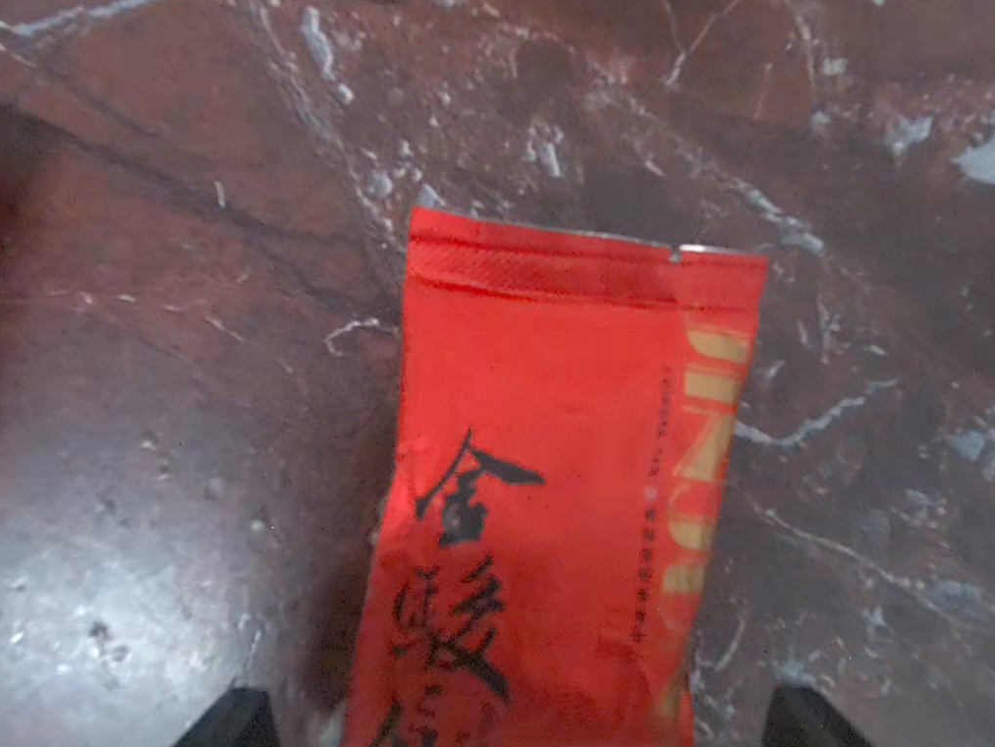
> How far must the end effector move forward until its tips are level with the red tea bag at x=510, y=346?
Roughly 1.9 cm
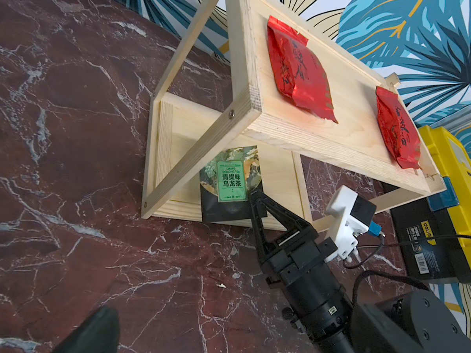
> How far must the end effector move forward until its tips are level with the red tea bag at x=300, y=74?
Roughly 16.9 cm
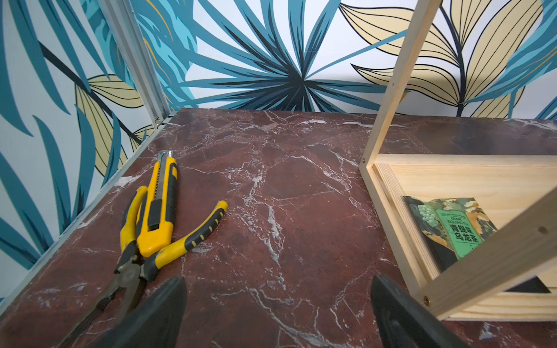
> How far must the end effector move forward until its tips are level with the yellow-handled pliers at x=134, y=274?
Roughly 5.4 cm
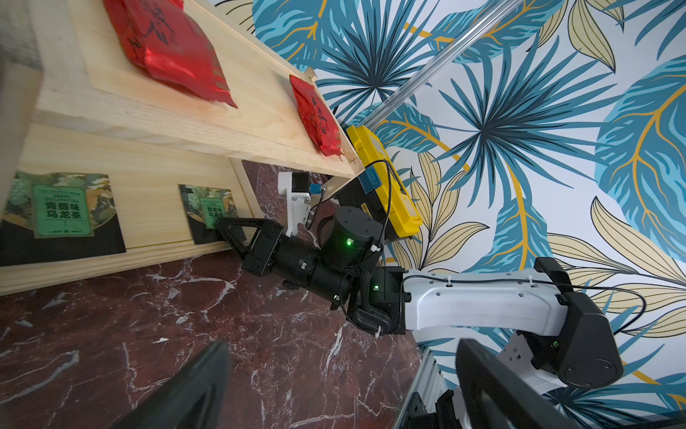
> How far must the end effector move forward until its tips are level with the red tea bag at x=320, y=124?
Roughly 24.0 cm
